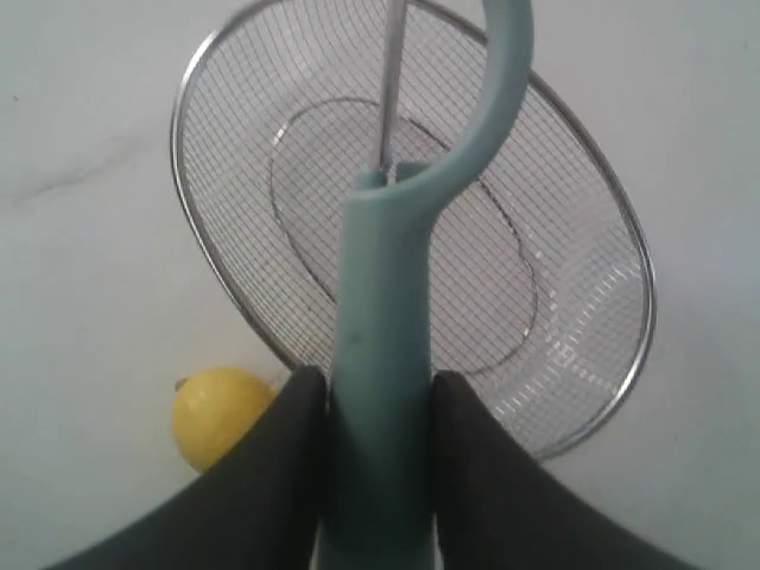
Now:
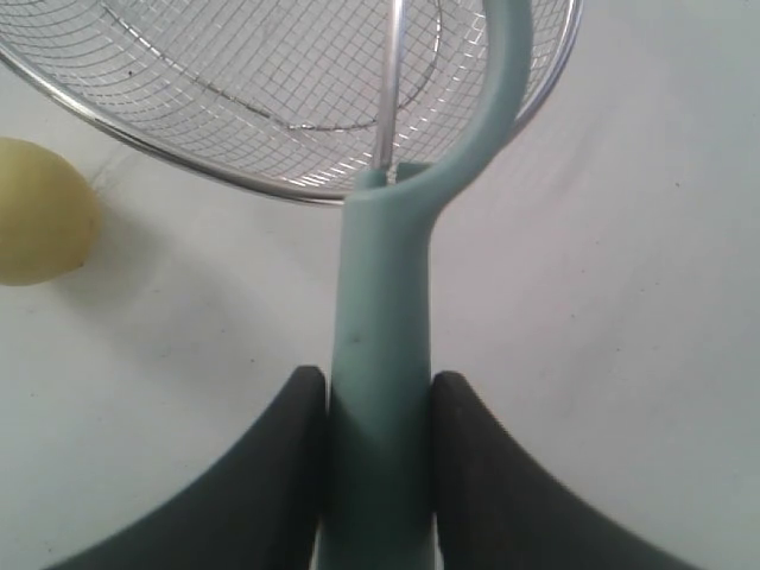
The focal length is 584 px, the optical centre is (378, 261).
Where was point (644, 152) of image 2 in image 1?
[655, 416]
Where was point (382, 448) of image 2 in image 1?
moved
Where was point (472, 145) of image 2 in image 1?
moved
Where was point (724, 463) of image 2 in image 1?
out of view
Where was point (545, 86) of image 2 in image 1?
[617, 408]
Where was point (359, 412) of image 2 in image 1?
moved
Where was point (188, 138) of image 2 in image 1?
hidden
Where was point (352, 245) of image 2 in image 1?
moved
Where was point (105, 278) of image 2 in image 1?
hidden
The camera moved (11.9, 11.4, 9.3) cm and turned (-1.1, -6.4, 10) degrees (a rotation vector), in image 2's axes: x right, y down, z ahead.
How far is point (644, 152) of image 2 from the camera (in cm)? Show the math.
In image 1: (655, 416)
Lens distortion: small
With the camera's turn undone = (655, 416) rotated by (1.1, 6.4, -10) degrees = (762, 354)
Disparity in y = 354 - 152 = 202 px
Pixels from centre = 354 - 261 = 93 px
Depth = (focal length * move down - pixels from centre * move ahead) / disparity = (584 * 11.4 - 93 * 9.3) / 202 = (6657.6 - 864.9) / 202 = 5792.7 / 202 = 28.7 cm
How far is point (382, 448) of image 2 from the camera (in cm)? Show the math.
In image 1: it moved, so can't triangulate
Depth ≈ 10.7 cm
